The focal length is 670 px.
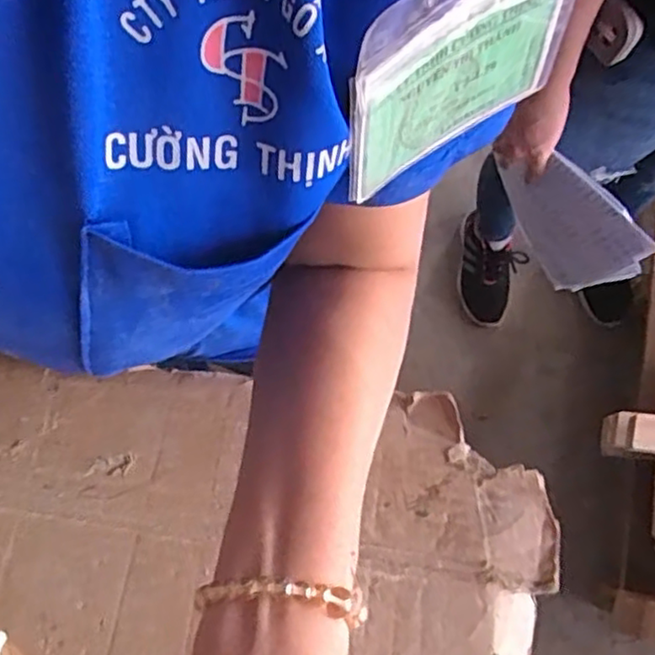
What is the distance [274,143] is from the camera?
0.20m

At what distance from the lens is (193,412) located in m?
0.47

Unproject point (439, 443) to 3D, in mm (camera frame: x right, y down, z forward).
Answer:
(75, 77, 460)

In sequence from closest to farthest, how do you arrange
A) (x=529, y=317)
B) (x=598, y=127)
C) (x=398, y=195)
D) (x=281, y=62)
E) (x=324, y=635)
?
(x=281, y=62), (x=324, y=635), (x=398, y=195), (x=598, y=127), (x=529, y=317)

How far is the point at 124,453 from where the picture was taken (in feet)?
1.51

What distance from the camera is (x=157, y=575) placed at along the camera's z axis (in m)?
0.44

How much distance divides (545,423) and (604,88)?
743mm

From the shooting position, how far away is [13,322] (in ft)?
0.78

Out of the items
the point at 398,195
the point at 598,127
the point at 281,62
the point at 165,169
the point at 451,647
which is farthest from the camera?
the point at 598,127

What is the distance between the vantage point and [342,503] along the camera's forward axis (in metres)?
0.28

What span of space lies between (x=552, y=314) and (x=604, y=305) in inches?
3.77

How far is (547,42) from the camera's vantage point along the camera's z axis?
9.61 inches

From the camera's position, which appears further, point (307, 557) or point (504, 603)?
point (504, 603)

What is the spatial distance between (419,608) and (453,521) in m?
0.06

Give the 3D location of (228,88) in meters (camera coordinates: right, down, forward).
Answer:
(-0.029, -0.070, 0.192)

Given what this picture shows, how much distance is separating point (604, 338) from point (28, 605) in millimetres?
1065

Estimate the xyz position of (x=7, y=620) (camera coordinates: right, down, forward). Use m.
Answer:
(-0.201, 0.184, 0.432)

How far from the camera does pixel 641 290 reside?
1204 millimetres

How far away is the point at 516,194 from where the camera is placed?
2.622 feet

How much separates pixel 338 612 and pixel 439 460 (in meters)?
0.21

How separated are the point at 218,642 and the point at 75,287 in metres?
0.13

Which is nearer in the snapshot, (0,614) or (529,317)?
(0,614)

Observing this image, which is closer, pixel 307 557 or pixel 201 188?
pixel 201 188
